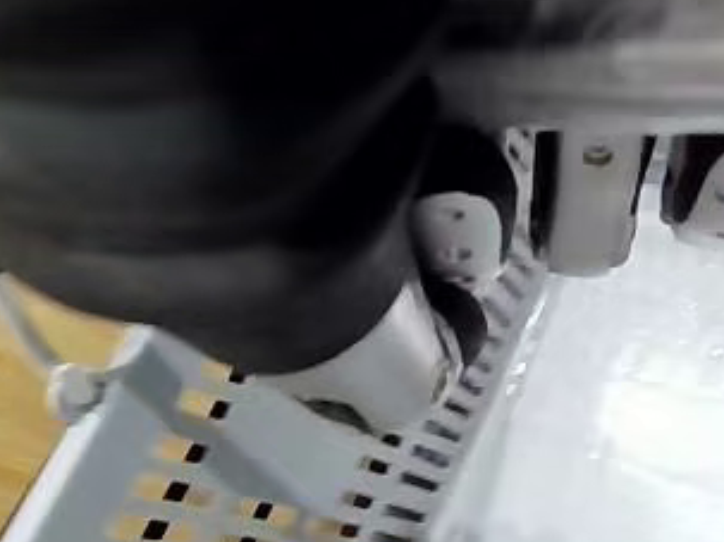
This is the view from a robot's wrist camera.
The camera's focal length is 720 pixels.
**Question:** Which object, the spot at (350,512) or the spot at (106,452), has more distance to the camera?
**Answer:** The spot at (350,512).

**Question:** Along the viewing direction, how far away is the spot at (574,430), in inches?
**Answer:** 13.6 inches.

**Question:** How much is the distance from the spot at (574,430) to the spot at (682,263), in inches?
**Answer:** 3.9 inches.

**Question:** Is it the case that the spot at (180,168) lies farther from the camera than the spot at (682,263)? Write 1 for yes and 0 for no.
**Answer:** 0

